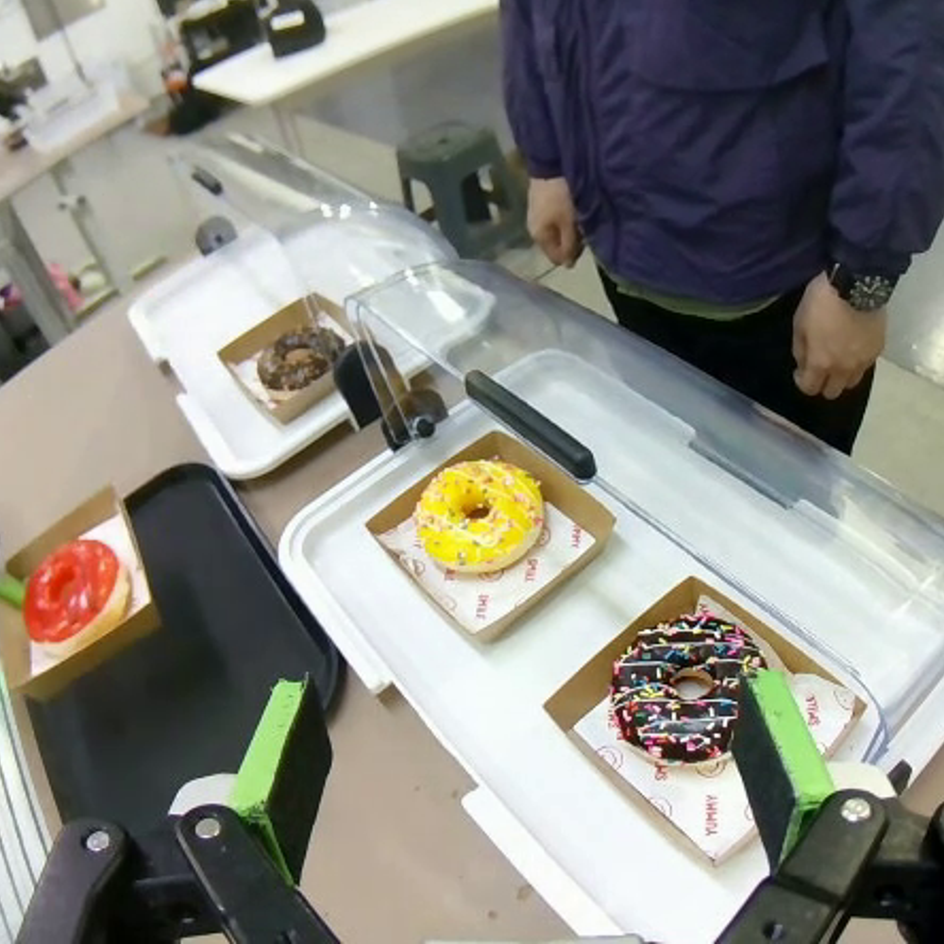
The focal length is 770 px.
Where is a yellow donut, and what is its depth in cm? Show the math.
Position in the image: (481, 509)
Edges: (415, 517), (543, 517)
Apparent span = 543 - 415 = 128 px
True span ≈ 9.3 cm
Depth = focal length × true span / apparent span = 770 × 9.3 / 128 = 55.9 cm
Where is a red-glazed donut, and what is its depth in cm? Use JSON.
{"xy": [79, 583], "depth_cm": 45.9}
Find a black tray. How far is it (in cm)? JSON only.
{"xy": [164, 715], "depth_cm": 50.2}
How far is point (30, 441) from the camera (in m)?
0.781
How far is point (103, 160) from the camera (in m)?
3.426
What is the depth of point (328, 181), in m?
0.676
